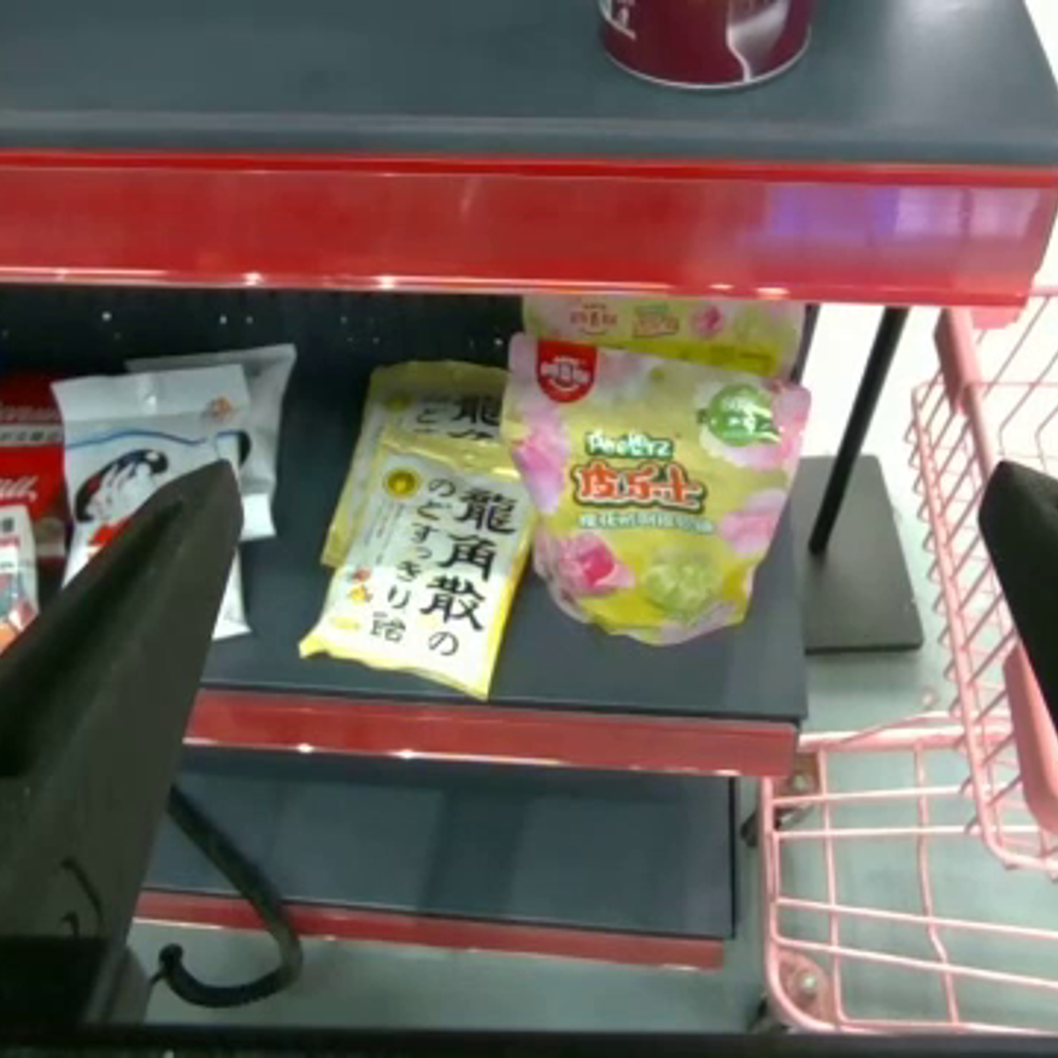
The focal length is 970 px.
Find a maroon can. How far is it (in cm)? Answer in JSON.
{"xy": [689, 42], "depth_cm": 27.8}
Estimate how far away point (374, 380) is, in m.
0.772
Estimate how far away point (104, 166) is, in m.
0.291
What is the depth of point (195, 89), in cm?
30.1
